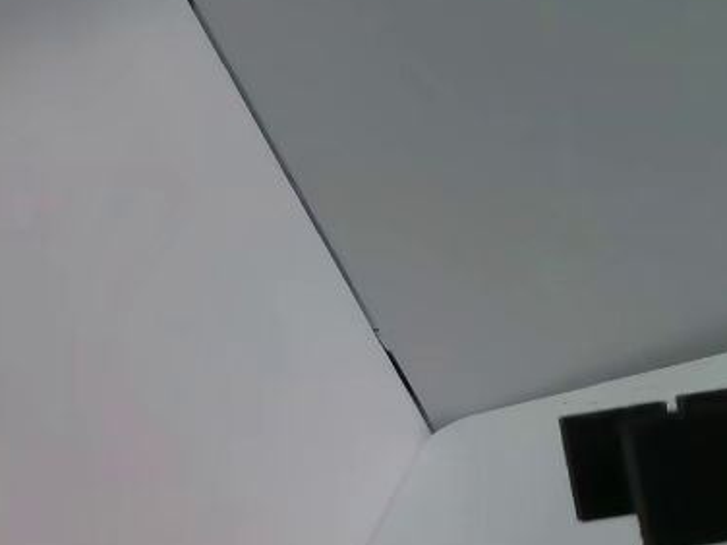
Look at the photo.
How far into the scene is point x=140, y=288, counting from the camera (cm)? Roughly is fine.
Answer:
It's 55 centimetres away.
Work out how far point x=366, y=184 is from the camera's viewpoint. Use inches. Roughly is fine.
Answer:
It's roughly 27 inches from the lens.
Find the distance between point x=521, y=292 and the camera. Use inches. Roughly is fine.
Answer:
Looks like 27 inches.
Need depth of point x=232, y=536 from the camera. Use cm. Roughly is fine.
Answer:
56 centimetres from the camera.
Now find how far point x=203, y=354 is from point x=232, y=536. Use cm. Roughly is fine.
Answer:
~9 centimetres
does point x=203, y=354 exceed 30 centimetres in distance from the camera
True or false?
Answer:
True
